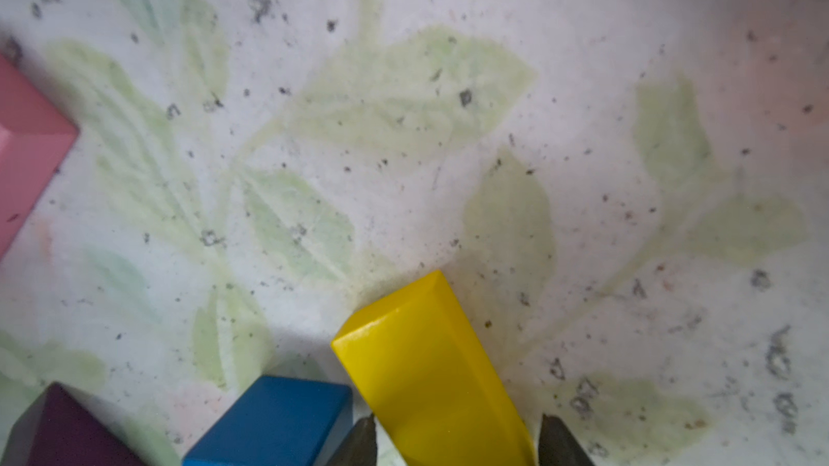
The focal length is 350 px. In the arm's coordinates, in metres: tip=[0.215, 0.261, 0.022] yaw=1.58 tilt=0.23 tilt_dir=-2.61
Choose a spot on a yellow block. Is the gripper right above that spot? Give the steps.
Yellow block: pixel (438, 394)
Spot straight below the gripper: (454, 437)
Offset right in the image ≈ -0.003 m
Offset up in the image ≈ 0.017 m
Image right, in the arm's axes = (cos(yaw), sin(yaw)) = (cos(1.58), sin(1.58)) = (-0.009, 1.000)
Image up, in the arm's axes = (-sin(yaw), cos(yaw)) = (-1.000, -0.009)
Move = offset right × image right + offset up × image up = -0.003 × (-0.009, 1.000) + 0.017 × (-1.000, -0.009) = (-0.017, -0.003) m
New position = tip + move = (0.215, 0.261) + (-0.017, -0.003) = (0.198, 0.258) m
Distance to move = √((-0.017)² + (-0.003)²) = 0.017 m
Lined up (within 0.02 m)? 0.017 < 0.02, so yes
